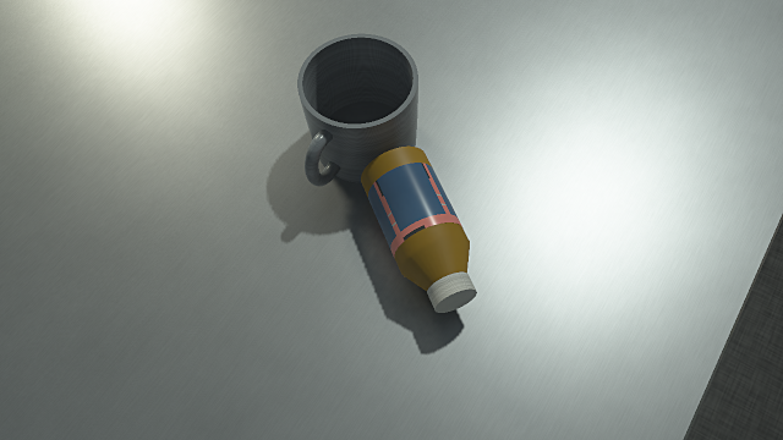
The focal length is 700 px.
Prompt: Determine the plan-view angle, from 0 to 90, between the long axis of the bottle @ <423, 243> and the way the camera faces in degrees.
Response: 17 deg

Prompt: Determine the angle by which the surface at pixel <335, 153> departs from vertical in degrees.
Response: 2 deg

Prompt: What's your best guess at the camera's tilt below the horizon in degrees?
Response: 61 deg

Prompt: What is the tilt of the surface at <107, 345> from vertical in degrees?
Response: 90 deg

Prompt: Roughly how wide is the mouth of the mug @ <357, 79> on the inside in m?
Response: 0.078 meters

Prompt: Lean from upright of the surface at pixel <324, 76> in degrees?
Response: 2 deg

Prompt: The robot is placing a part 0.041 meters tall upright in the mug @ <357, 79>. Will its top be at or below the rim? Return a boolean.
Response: True

